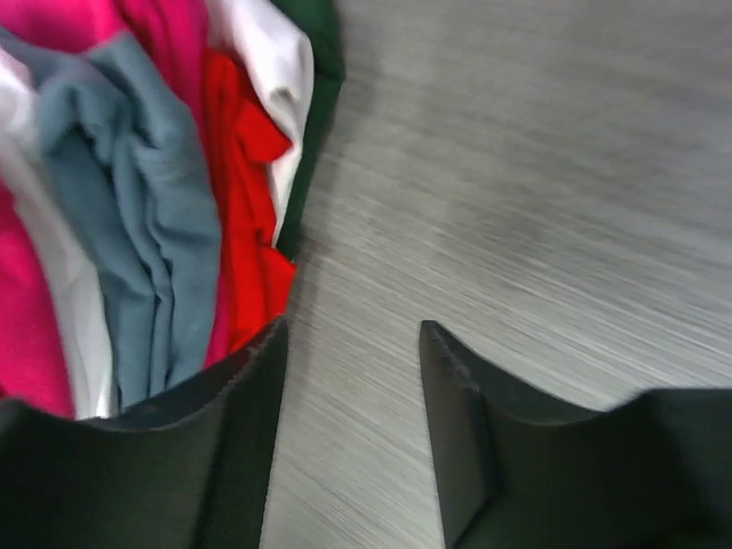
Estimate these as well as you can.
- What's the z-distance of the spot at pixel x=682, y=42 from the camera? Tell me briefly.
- That's 5.0 in.
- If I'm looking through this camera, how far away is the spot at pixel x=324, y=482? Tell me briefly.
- That's 10.7 in.
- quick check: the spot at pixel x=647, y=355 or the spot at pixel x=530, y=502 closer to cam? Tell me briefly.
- It looks like the spot at pixel x=530, y=502 is nearer.
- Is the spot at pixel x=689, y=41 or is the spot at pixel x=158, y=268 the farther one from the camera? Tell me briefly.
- That's the spot at pixel x=158, y=268.
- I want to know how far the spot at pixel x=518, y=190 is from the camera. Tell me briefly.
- About 6.4 in from the camera.
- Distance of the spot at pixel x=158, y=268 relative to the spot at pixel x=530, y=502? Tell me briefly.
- My estimate is 6.2 in.
